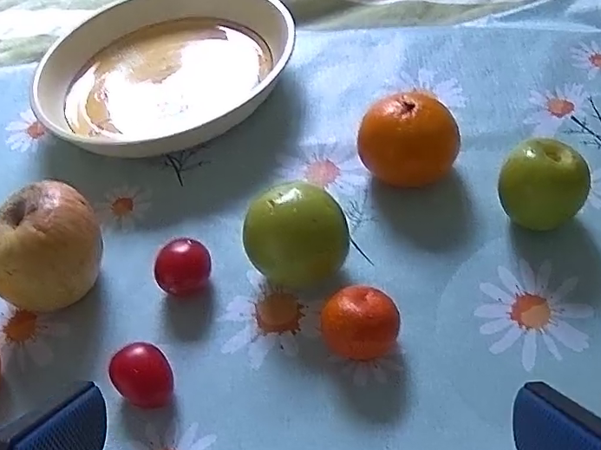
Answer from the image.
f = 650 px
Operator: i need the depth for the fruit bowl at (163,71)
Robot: ~48.3cm
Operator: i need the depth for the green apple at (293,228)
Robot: ~32.6cm
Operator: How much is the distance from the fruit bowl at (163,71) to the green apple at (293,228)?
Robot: ~22.6cm
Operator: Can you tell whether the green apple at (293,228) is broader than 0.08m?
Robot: nope
